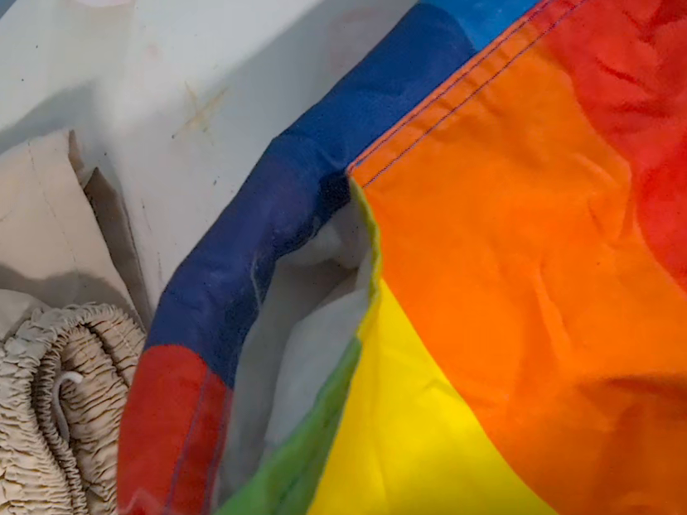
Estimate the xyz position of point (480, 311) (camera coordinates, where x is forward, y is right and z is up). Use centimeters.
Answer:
(17.6, 3.6, -1.6)

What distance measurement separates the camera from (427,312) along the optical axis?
0.173 meters

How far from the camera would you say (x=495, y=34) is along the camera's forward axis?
0.187m

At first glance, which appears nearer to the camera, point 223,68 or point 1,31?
point 223,68

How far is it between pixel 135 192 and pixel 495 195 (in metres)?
0.162

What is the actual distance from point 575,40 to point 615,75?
0.045 ft

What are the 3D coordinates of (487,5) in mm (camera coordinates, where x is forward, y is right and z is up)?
(187, 34, 61)

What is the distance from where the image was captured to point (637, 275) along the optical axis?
0.182 m

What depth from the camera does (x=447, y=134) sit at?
7.14 inches

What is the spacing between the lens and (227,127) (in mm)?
256

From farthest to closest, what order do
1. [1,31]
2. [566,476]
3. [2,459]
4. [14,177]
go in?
[1,31], [14,177], [2,459], [566,476]

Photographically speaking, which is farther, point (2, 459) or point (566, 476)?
point (2, 459)

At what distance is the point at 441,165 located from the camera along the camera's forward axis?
0.179 m

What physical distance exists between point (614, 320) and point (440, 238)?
5.0 centimetres

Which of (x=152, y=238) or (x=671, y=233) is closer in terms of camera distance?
(x=671, y=233)

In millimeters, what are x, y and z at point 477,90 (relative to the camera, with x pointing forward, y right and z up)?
(185, 33, 40)

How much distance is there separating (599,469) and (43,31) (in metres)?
0.306

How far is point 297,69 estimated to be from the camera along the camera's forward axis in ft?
0.824

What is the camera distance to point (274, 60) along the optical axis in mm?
254

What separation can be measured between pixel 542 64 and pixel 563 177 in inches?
1.16

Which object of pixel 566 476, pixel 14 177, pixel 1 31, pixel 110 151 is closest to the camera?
pixel 566 476

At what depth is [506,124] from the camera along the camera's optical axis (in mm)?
184

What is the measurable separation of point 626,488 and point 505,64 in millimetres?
111
